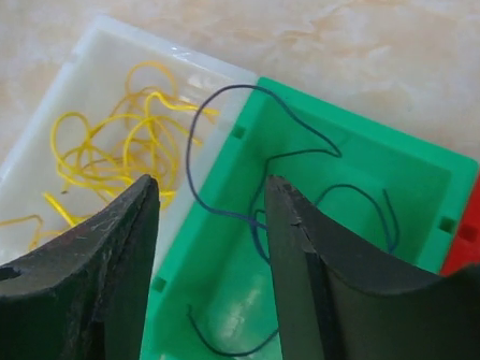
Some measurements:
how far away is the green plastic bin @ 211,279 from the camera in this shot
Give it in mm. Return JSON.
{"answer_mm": 293}

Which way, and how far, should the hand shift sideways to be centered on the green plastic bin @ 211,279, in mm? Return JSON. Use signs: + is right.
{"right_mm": -5}

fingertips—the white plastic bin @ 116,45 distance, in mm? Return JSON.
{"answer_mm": 182}

